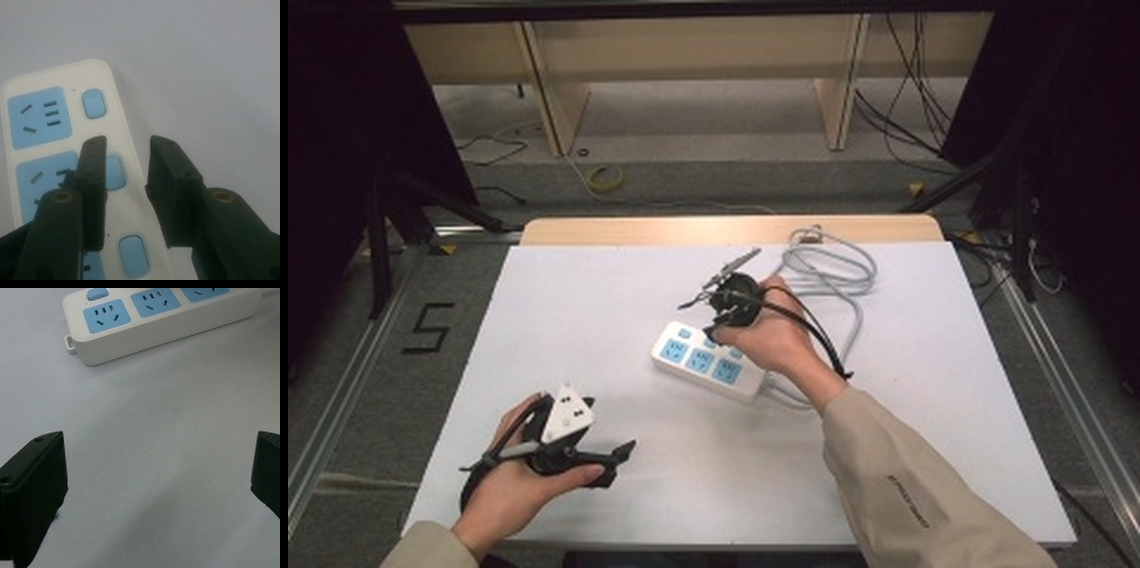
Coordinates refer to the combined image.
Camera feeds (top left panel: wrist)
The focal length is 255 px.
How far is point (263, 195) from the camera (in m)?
0.161
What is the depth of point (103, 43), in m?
0.199
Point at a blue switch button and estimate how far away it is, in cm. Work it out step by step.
Position in the image: (113, 172)
Edge pixels: (116, 154), (116, 189)
Apparent size = 189 - 154 = 35 px
True size: about 1.9 cm
Depth = focal length * true size / apparent size = 255 * 1.9 / 35 = 13.8 cm
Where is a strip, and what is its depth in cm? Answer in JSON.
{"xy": [40, 125], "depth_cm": 14.5}
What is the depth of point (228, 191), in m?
0.072
